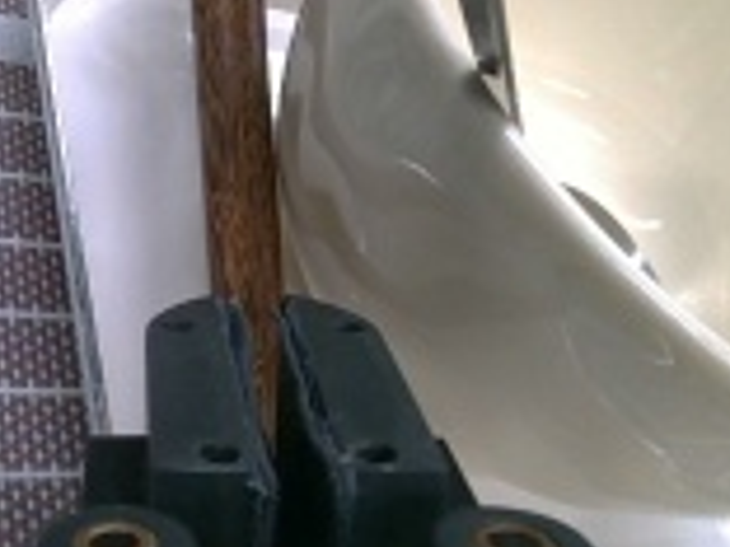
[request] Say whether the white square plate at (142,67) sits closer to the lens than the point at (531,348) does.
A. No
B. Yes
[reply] A
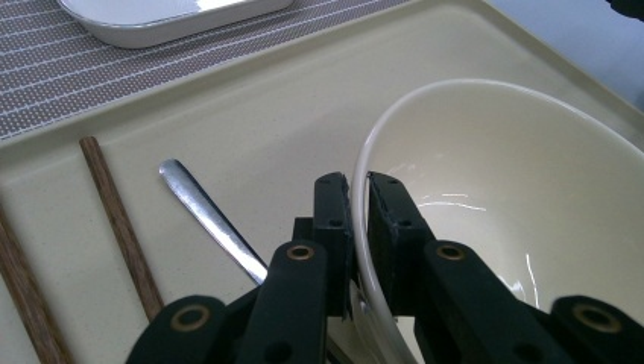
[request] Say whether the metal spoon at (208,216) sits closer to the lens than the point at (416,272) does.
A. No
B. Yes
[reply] A
